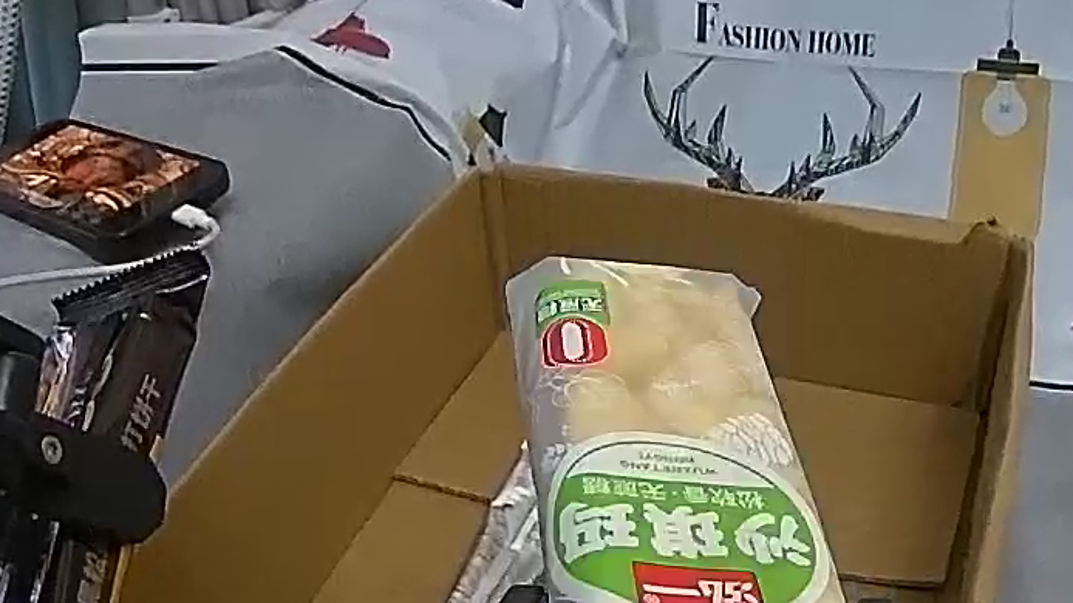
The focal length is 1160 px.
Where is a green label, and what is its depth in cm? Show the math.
Pixel: (656, 500)
Endpoints: (550, 515), (818, 535)
Size in the image = √((818 - 550)² + (535 - 515)²) = 269 px
Actual size ≈ 3.4 cm
Distance = focal length · actual size / size in the image = 1160 · 3.4 / 269 = 14.7 cm
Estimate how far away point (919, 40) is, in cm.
74.4
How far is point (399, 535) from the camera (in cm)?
50.8
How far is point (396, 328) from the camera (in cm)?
52.8
